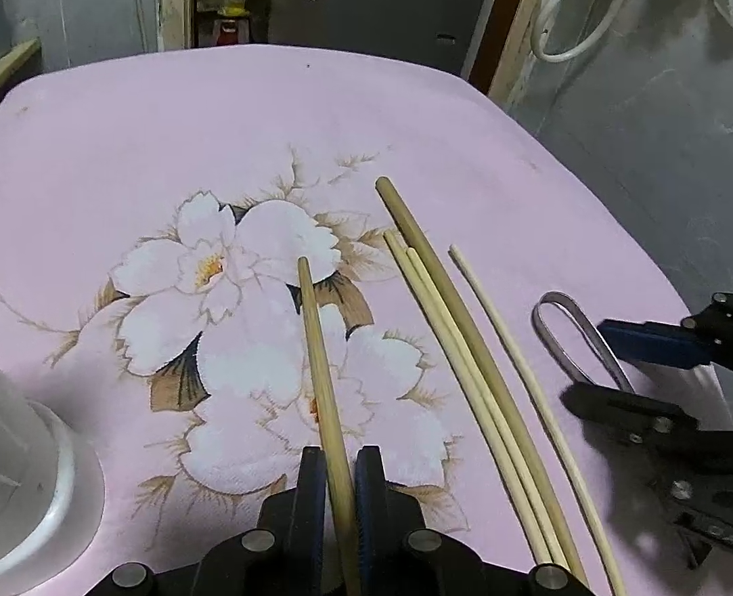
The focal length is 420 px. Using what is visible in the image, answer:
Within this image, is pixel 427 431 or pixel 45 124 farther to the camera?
pixel 45 124

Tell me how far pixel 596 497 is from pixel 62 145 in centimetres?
34.7

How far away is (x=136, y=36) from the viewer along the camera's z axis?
512 millimetres

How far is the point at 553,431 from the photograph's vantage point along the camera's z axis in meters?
0.15

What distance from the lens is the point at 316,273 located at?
173 mm

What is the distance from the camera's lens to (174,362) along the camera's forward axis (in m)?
0.13

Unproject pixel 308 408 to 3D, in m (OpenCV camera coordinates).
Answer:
(-0.019, 0.036, 0.132)

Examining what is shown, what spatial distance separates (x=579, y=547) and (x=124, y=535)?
6.24 inches

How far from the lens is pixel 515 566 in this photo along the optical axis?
0.11 m

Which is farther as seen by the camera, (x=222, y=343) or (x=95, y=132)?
(x=95, y=132)

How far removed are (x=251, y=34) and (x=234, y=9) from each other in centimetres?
17.3

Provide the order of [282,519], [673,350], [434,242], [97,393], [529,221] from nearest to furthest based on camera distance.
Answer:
[282,519] < [97,393] < [673,350] < [434,242] < [529,221]

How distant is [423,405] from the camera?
147 mm

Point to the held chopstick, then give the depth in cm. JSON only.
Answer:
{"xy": [323, 371], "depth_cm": 14.2}

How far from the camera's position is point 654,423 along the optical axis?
0.407 feet

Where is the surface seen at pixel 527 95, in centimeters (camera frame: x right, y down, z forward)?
(38.7, -49.1, 86.0)

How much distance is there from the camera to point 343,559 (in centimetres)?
9.8

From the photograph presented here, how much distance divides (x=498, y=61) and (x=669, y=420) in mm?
965
